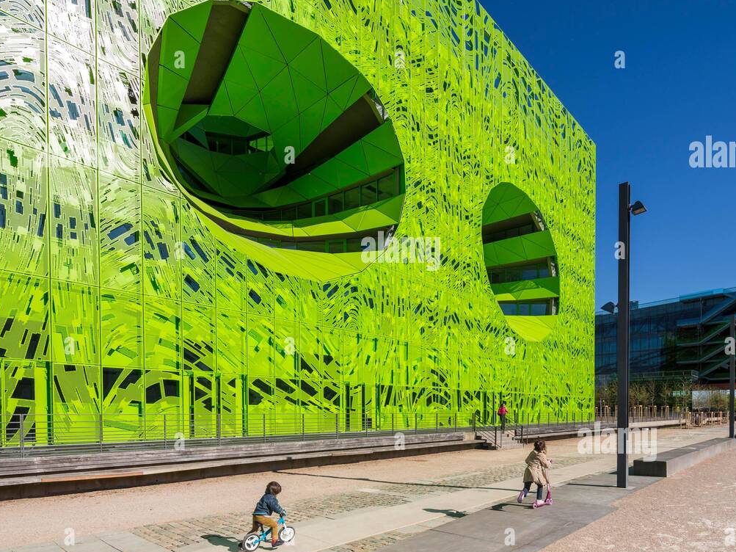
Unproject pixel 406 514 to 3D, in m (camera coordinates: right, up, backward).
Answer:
(0.75, -4.55, -11.07)

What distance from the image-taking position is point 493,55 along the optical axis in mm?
42102

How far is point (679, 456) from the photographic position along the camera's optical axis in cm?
1884

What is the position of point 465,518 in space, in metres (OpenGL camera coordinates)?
(1.75, -4.35, -10.33)

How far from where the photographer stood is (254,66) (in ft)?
92.9

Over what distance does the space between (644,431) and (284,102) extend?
41675 mm

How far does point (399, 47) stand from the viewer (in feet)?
105

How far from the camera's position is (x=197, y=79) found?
29099 millimetres

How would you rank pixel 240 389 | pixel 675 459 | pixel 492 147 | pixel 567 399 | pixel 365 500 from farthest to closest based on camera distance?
1. pixel 567 399
2. pixel 492 147
3. pixel 240 389
4. pixel 675 459
5. pixel 365 500

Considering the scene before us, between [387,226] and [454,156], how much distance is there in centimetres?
767

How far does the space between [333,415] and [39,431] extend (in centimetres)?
1217

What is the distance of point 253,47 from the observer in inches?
1038

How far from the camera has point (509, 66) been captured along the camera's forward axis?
44.5 metres

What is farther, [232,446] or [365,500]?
[232,446]

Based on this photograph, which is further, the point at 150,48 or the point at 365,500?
the point at 150,48

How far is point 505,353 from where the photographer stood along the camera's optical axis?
40280mm

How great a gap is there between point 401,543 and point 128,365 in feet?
41.5

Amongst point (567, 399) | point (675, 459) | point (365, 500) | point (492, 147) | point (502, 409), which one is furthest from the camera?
point (567, 399)

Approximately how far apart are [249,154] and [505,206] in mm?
21645

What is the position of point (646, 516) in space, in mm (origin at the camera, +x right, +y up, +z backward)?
(5170, -4468, -10526)

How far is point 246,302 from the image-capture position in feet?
74.0

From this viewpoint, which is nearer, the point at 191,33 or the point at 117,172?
the point at 117,172

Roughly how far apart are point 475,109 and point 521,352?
17.7 metres
